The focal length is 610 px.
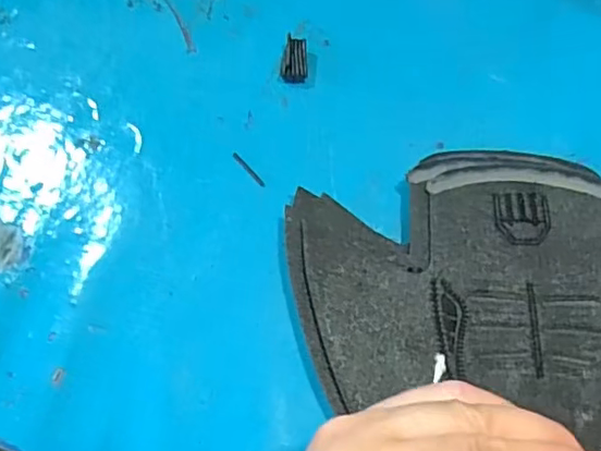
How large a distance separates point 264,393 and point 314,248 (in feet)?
0.231

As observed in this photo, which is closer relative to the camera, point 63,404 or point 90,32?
point 63,404

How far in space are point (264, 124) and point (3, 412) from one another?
18.2cm

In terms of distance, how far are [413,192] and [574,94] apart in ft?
0.366

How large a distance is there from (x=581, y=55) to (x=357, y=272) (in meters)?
0.179

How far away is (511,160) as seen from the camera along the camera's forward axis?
0.994 feet

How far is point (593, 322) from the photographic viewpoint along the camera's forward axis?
0.889 feet

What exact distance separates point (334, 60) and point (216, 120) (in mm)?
73

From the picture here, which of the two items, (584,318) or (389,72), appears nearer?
(584,318)

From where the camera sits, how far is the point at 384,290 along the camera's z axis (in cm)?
27.9

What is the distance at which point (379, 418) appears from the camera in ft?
0.653

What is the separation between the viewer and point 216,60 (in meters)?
0.336

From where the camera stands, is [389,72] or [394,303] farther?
[389,72]

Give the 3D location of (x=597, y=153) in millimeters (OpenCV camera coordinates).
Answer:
(154, -38, 312)

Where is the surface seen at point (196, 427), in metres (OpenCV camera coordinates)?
(-0.047, 0.092, 0.281)

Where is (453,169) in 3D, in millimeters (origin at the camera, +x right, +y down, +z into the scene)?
(76, -28, 300)

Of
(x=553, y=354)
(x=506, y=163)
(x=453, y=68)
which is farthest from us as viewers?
(x=453, y=68)

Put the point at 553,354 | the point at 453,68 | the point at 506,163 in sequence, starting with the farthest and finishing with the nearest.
the point at 453,68
the point at 506,163
the point at 553,354

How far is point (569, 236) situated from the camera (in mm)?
284

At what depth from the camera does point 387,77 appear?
0.332 meters

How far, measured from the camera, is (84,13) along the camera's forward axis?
0.348 metres

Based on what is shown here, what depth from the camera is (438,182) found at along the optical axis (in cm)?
29.5

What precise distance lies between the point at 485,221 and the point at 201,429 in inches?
6.41
